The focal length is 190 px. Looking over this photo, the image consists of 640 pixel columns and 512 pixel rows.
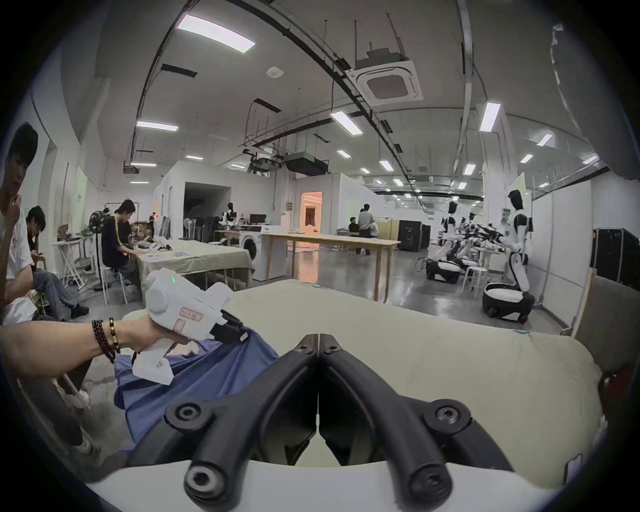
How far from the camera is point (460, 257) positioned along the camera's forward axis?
3.754 metres

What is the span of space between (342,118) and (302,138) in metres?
4.451

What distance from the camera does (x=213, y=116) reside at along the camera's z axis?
17.294 ft

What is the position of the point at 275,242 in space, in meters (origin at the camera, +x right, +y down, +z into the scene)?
(-0.665, -0.210, 2.760)

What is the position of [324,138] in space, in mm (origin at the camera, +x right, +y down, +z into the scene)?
(185, -5415, 7650)

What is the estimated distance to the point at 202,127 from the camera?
583.4 cm

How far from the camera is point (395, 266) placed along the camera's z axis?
4.696 meters

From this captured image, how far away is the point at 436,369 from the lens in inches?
17.65

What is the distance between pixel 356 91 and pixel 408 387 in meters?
4.918

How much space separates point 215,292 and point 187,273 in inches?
59.51

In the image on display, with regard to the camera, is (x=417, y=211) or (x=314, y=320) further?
(x=417, y=211)

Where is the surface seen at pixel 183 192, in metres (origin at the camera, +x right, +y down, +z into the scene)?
(-4.785, -2.239, 5.279)

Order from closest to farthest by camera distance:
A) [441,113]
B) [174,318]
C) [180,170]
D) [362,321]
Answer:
[174,318]
[362,321]
[441,113]
[180,170]

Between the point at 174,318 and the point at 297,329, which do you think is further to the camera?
the point at 297,329

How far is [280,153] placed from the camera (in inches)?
279.16

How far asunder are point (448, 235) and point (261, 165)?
23.765 feet

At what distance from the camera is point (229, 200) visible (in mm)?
6537

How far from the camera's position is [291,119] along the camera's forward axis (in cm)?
593.2

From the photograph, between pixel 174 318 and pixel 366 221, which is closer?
pixel 174 318

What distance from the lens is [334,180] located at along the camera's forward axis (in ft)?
23.323

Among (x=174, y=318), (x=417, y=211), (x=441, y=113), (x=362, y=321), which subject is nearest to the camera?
(x=174, y=318)

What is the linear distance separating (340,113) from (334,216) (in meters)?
4.192

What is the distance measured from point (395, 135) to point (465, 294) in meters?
7.090
